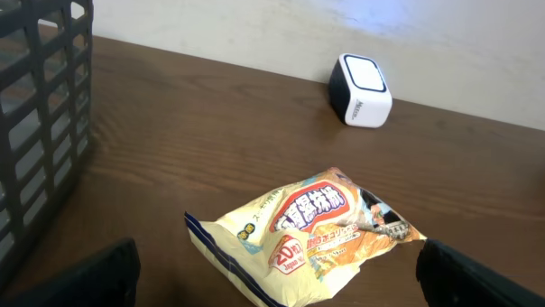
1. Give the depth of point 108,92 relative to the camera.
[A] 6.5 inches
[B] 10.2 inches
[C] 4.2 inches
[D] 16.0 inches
[D]
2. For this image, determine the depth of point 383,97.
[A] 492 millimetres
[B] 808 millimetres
[A]
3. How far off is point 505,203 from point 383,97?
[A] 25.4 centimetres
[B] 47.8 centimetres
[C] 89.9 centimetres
[A]
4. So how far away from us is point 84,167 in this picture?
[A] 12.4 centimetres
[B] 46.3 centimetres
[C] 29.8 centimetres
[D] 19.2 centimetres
[C]
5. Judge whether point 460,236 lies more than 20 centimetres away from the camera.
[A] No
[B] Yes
[B]
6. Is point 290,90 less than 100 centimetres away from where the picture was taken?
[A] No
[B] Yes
[B]
